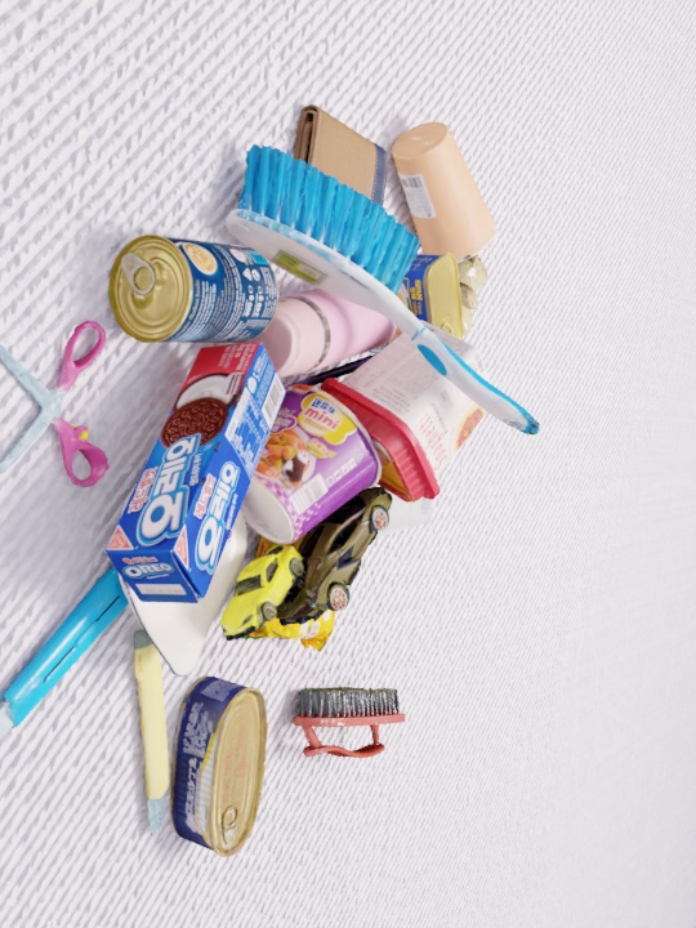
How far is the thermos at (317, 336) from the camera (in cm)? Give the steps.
Edge pixels: (269, 359), (383, 315)
Actual size across the view ≈ 10.3 cm
Size in the image = √((383 - 269)² + (359 - 315)²) = 122 px
Focal length ≈ 1180 px
Distance from the camera = focal length · actual size / size in the image = 1180 · 10.3 / 122 = 99.6 cm
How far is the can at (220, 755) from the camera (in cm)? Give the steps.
Edge pixels: (229, 681), (211, 850)
Actual size across the view ≈ 14.4 cm
Size in the image = √((229 - 211)² + (850 - 681)²) = 170 px
Distance from the camera = focal length · actual size / size in the image = 1180 · 14.4 / 170 = 100.0 cm
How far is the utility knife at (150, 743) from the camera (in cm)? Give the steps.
Edge pixels: (143, 630), (160, 827)
Actual size across the view ≈ 15.9 cm
Size in the image = √((160 - 143)² + (827 - 630)²) = 198 px
Distance from the camera = focal length · actual size / size in the image = 1180 · 15.9 / 198 = 94.8 cm
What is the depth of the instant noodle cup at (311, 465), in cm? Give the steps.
Edge pixels: (337, 398), (277, 544)
Actual size across the view ≈ 13.2 cm
Size in the image = √((337 - 277)² + (544 - 398)²) = 158 px
Distance from the camera = focal length · actual size / size in the image = 1180 · 13.2 / 158 = 98.6 cm
